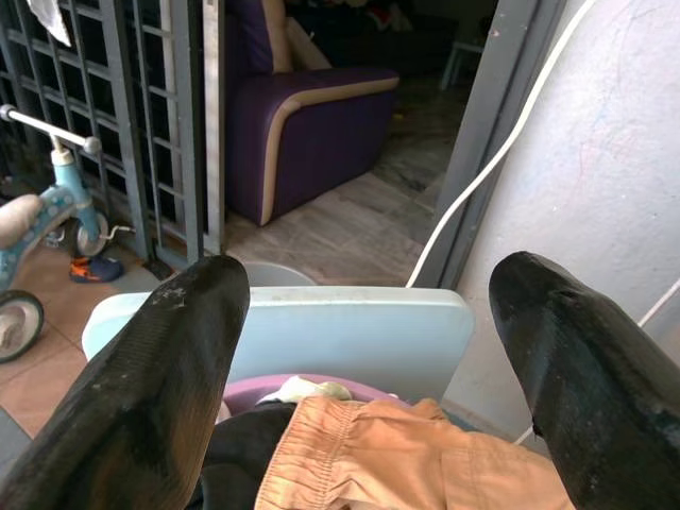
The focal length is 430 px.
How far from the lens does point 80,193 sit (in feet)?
3.780

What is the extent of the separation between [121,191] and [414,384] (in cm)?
116.7

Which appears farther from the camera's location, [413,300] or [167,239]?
[167,239]

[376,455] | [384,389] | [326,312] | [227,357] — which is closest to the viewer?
[227,357]

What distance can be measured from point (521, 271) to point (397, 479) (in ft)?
0.640

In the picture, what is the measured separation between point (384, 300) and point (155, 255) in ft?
3.563

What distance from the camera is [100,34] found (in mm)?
1066

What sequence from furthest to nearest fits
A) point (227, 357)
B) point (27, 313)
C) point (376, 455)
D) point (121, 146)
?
1. point (121, 146)
2. point (27, 313)
3. point (376, 455)
4. point (227, 357)

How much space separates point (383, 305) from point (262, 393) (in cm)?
13.4

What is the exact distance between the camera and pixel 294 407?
0.321m

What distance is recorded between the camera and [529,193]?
2.376 ft

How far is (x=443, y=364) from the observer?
18.20 inches

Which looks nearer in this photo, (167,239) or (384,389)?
(384,389)

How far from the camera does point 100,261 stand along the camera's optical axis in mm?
1229

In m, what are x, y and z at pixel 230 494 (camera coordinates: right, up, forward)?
(-0.065, -0.137, 0.240)

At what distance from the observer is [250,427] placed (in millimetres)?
276

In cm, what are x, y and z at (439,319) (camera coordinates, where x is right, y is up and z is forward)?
(9.4, -6.8, 43.2)

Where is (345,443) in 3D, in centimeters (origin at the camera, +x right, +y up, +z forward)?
(0.0, -12.2, 27.2)

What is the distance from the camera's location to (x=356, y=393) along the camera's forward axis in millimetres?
375

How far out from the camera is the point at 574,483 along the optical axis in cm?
7.0

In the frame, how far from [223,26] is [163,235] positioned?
60.2 centimetres

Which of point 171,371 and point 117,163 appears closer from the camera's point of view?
point 171,371

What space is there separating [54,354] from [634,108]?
1.246m
